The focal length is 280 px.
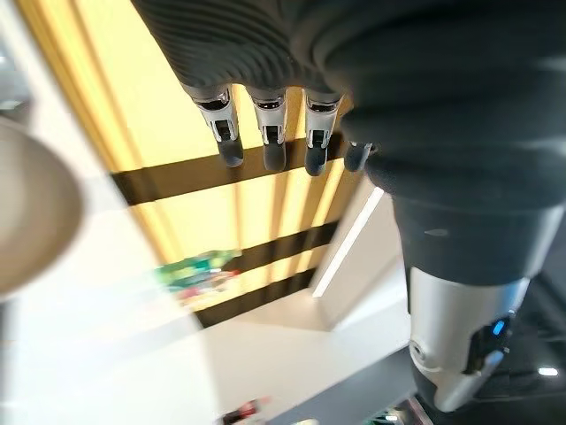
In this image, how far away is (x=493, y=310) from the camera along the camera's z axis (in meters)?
0.085

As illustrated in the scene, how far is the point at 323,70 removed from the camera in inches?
2.60

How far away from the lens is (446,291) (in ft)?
0.285

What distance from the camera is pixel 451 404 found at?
12.1cm

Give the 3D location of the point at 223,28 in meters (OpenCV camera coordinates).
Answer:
(-0.017, -0.052, 0.072)

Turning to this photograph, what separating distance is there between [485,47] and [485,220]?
0.124 ft

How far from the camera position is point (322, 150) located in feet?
0.564

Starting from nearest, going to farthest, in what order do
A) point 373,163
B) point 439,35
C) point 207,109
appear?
point 439,35, point 373,163, point 207,109

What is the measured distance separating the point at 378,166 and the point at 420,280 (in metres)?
0.044

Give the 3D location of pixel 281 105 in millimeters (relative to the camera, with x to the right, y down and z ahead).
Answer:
(-4, -64, 145)

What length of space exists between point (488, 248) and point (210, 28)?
0.093 m

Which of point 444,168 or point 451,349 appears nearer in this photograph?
point 444,168

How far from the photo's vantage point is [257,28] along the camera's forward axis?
0.071 meters

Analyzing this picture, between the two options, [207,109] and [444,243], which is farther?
[207,109]

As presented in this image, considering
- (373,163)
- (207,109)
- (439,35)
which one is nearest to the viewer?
(439,35)

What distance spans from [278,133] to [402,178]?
0.368 ft

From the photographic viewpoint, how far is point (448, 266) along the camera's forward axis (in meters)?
0.081

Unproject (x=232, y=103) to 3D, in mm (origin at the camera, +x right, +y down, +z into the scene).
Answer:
(-26, -58, 128)

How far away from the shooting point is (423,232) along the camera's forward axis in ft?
0.258

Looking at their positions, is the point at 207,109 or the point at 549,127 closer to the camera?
the point at 549,127

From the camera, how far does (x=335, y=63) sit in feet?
0.202
